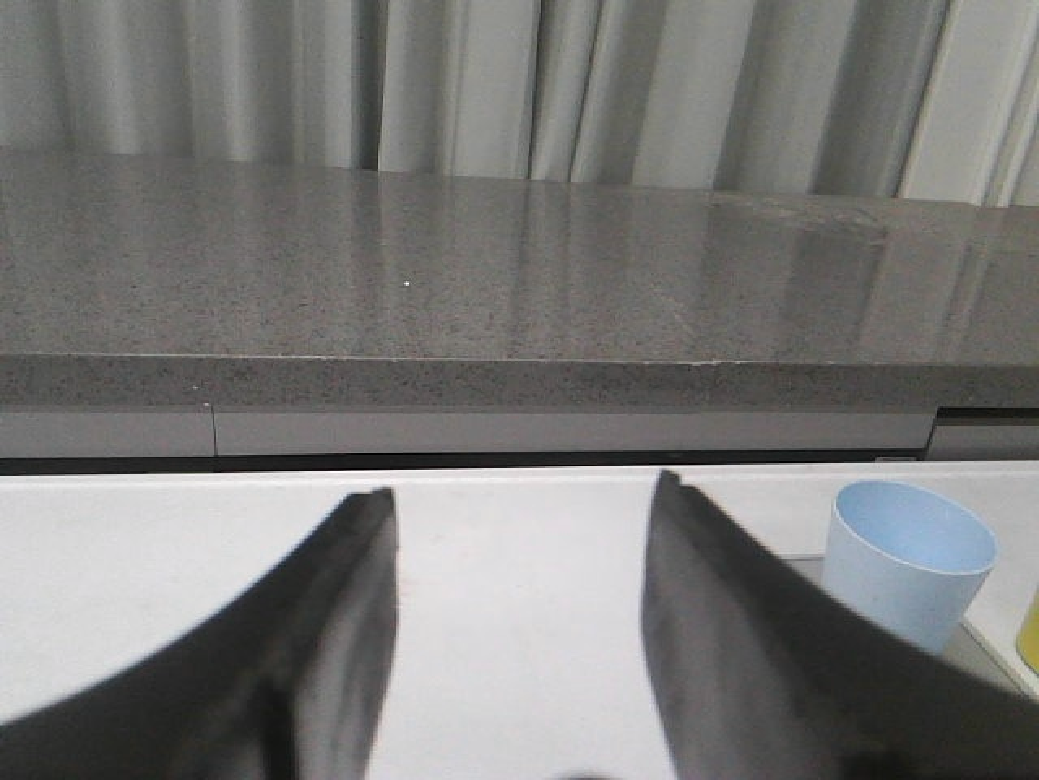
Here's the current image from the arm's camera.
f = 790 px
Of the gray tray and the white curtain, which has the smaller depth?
the gray tray

